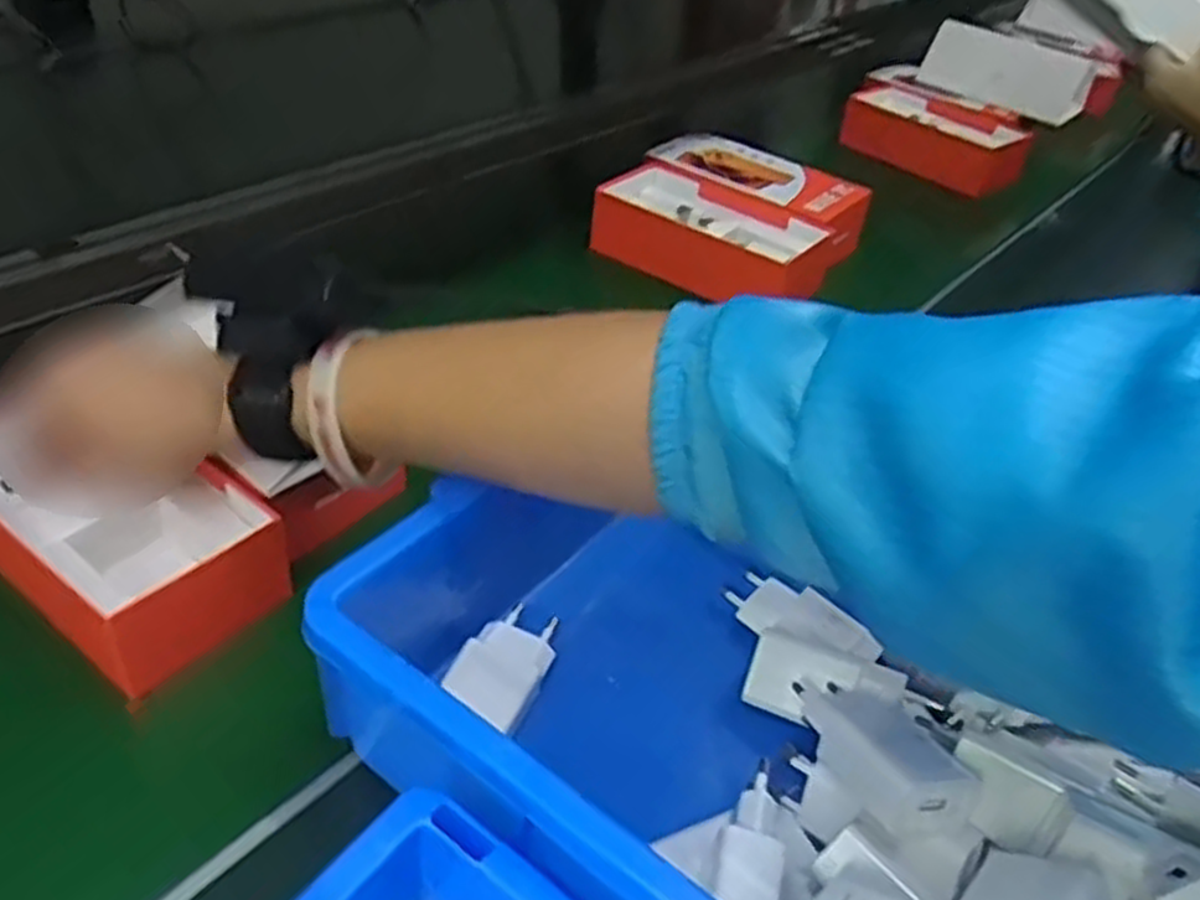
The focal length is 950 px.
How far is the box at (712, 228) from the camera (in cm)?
79.1
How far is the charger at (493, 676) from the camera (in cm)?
41.9
